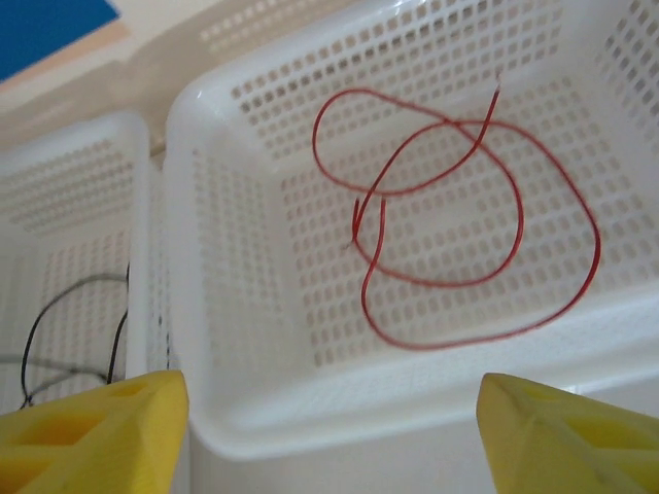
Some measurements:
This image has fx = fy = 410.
Estimate depth: the point at (249, 59). Give it in millimeters.
=> Approx. 296 millimeters
camera to the point at (458, 35) longer than camera to the point at (122, 239)?
=> Nope
Determine whether the point at (265, 454) is located at a distance greater than 400 millimeters from the camera.
=> Nope
How distant is the point at (482, 359) from the point at (249, 59), in millimeters?
=> Approx. 258 millimeters
What's the camera depth reading for the point at (482, 359), in millimeters?
=> Approx. 231 millimeters
